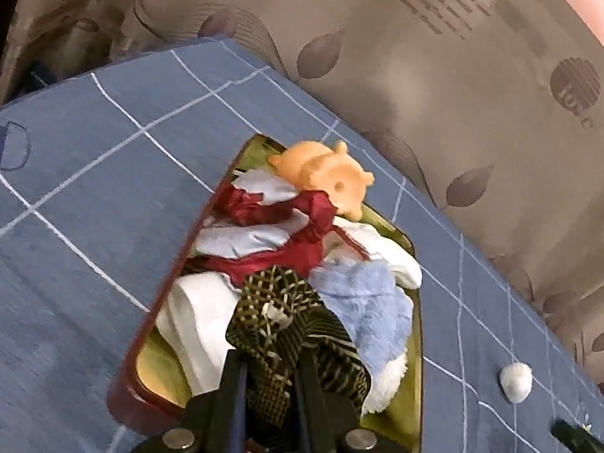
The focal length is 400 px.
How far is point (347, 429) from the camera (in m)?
0.075
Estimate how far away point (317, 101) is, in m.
0.530
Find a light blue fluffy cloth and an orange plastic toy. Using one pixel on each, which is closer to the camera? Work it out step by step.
Light blue fluffy cloth: pixel (363, 296), depth ≈ 20.1 cm
Orange plastic toy: pixel (308, 163), depth ≈ 25.6 cm
Compare the depths: 20.1 < 25.6
Closer to the camera: light blue fluffy cloth
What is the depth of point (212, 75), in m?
0.418
